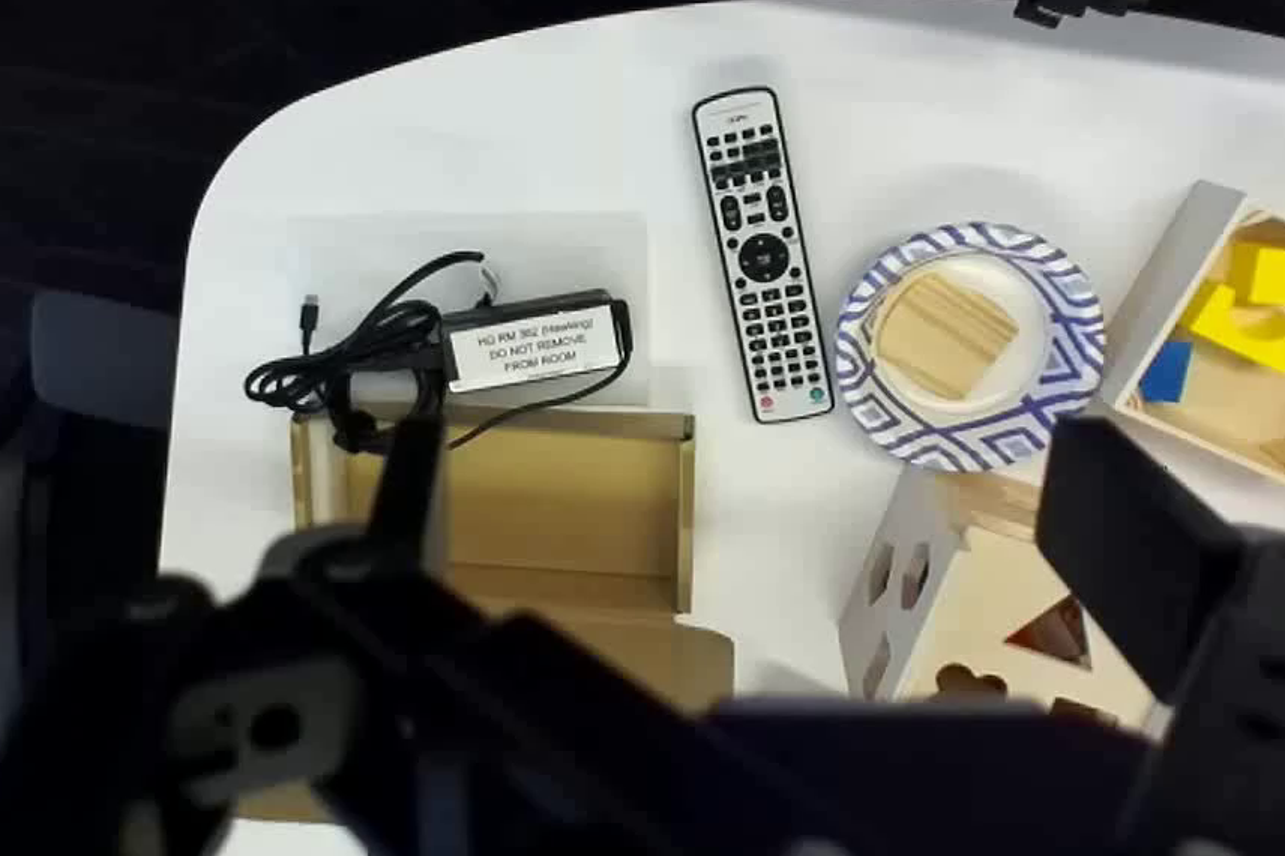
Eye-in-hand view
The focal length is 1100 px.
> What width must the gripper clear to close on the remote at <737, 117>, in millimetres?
approximately 49 mm
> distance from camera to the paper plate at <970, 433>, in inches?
approximately 26.7 in
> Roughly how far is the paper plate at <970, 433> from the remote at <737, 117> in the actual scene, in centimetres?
approximately 24.1 cm
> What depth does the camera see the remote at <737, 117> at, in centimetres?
approximately 65.1 cm
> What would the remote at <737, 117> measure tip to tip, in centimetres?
approximately 20.7 cm
